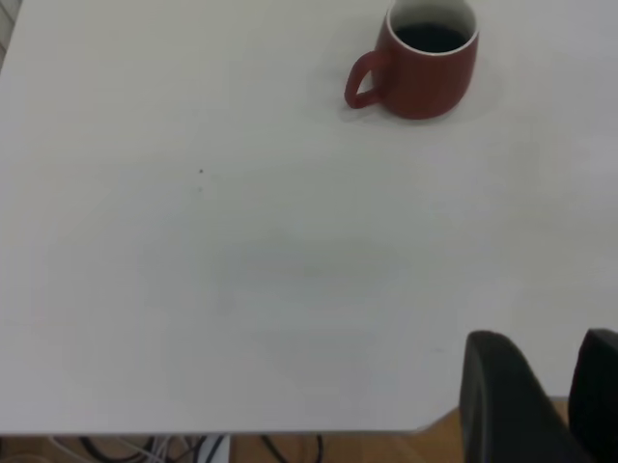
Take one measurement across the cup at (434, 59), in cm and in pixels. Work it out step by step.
Physical size ≈ 8.9 cm
Endpoints: (375, 47), (473, 67)
Size in pixels = sqrt((473 - 375)^2 + (67 - 47)^2) = 100 px
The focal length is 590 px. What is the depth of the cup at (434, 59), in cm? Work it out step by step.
Distance from the camera = focal length * physical size / size in pixels = 590 * 8.9 / 100 = 52.5 cm
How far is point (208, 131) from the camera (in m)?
0.57
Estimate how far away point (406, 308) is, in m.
0.49
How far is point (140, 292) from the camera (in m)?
0.50
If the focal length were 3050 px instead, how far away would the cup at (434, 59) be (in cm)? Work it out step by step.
Distance from the camera = focal length * physical size / size in pixels = 3050 * 8.9 / 100 = 271.4 cm
